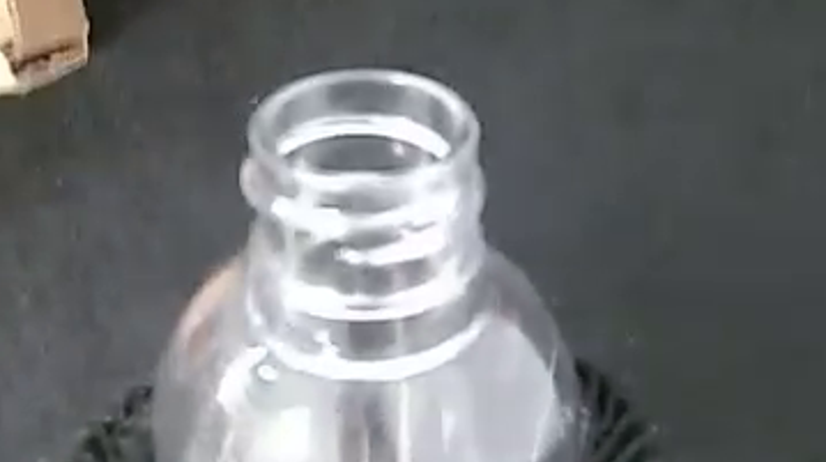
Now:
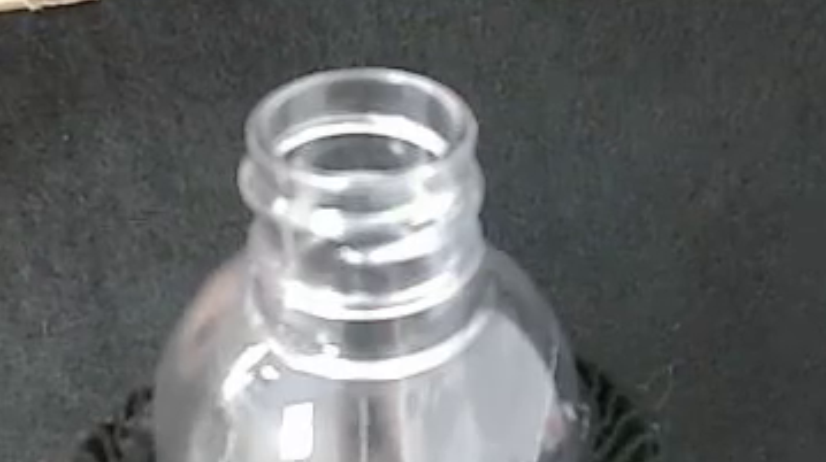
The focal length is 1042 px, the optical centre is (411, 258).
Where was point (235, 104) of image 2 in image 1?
[218, 140]
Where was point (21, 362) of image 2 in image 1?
[23, 381]
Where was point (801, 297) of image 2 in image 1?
[751, 319]
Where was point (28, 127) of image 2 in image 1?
[26, 167]
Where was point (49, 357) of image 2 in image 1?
[49, 376]
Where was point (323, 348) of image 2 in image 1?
moved
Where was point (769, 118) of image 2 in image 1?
[718, 153]
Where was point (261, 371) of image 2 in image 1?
moved
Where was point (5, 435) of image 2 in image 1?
[10, 448]
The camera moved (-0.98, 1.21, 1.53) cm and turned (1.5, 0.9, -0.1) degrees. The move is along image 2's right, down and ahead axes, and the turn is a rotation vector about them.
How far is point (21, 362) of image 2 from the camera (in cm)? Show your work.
In image 1: (23, 381)
Lens distortion: small
Without the rotation = (23, 381) rotated by (-1.5, -0.9, 0.1) degrees = (3, 409)
Shift in y = 409 - 362 = 47 px
Pixels from centre = 409 - 258 = 151 px
Depth = (focal length * move down - pixels from centre * move ahead) / shift = (1042 * 1.21 - 151 * 1.53) / 47 = (1260.82 - 231.03) / 47 = 1029.79 / 47 = 21.9 cm
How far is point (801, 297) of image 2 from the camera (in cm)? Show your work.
In image 1: (751, 319)
Lens distortion: small
Without the rotation = (751, 319) rotated by (-1.5, -0.9, 0.1) degrees = (733, 347)
Shift in x = 733 - 801 = -68 px
Pixels from centre = 733 - 411 = 322 px
Depth = (focal length * move right - pixels from centre * move ahead) / shift = (1042 * (-0.98) - 322 * 1.53) / (-68) = (-1021.16 - 492.66) / (-68) = -1513.82 / (-68) = 22.3 cm
